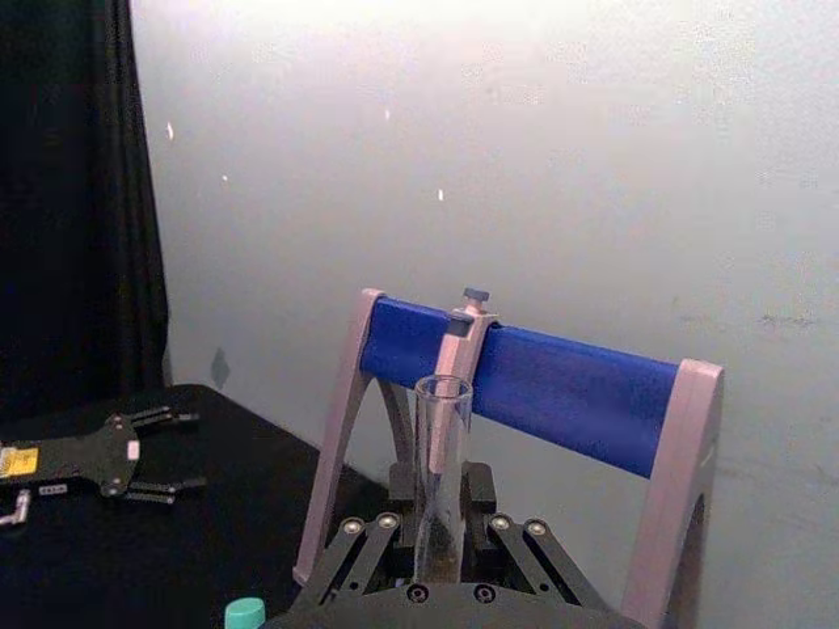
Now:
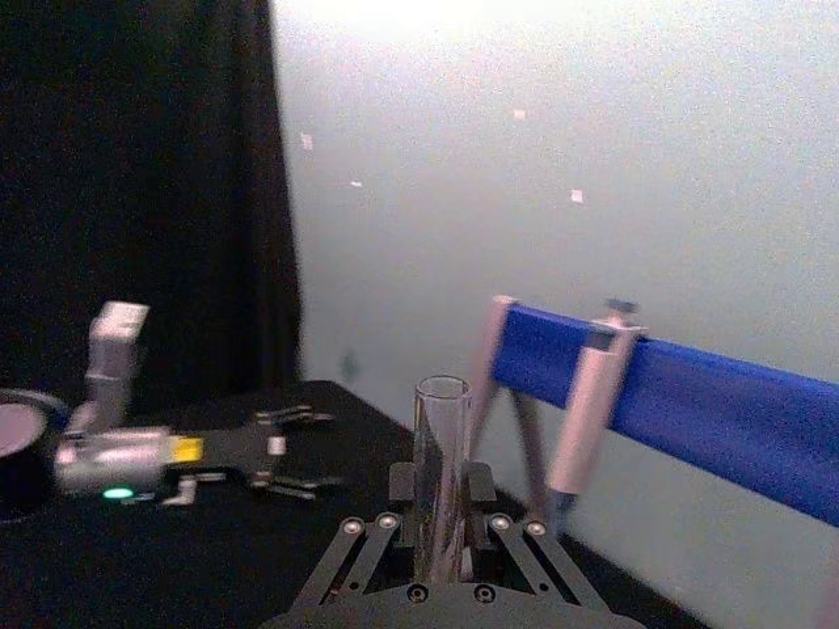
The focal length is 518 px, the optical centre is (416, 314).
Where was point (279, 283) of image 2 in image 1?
[139, 284]
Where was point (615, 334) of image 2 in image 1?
[472, 322]
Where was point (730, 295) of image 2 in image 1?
[572, 285]
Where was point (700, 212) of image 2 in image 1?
[546, 211]
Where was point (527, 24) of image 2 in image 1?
[391, 27]
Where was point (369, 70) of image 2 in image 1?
[234, 60]
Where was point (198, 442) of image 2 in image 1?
[36, 452]
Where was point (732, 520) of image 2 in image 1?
[579, 489]
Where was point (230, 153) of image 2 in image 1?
[76, 141]
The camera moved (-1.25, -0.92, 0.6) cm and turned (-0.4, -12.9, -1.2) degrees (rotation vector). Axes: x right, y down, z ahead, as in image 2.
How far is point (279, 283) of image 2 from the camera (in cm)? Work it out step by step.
In image 1: (139, 284)
Lens distortion: small
Corrected for the turn = (139, 284) rotated by (0.4, 12.9, 1.2) degrees = (275, 279)
Parallax in x = 275 − 279 = -4 px, too small to triangulate
Estimated depth ≈ 106.6 cm
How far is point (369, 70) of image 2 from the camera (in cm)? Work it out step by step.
In image 1: (234, 60)
Lens distortion: small
Corrected for the turn = (234, 60) rotated by (0.4, 12.9, 1.2) degrees = (362, 66)
Parallax in x = 362 − 369 = -7 px, too small to triangulate
Estimated depth ≈ 75.7 cm
